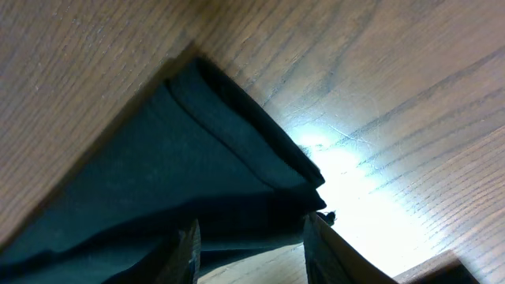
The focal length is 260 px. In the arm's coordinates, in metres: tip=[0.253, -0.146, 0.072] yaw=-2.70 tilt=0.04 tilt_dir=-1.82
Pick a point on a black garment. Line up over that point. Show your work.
Black garment: pixel (200, 162)
Where the gripper would land: (247, 146)
Gap right in the picture ≈ -0.032 m
Gap up in the picture ≈ -0.011 m
Picture right, in the arm's axes = (cos(yaw), sin(yaw)) = (cos(-2.70), sin(-2.70)) = (-0.904, -0.427)
Picture up, in the arm's axes = (-sin(yaw), cos(yaw)) = (0.427, -0.904)
Move = gap right × picture right + gap up × picture up = -0.032 × (-0.904, -0.427) + (-0.011) × (0.427, -0.904) = (0.024, 0.024) m
Goal = tip + move = (0.253, -0.146) + (0.024, 0.024) = (0.277, -0.122) m
Length of the move = √(0.024² + 0.024²) = 0.034 m
Lined up to begin with (within 0.02 m)? 0.034 ≥ 0.02, so no
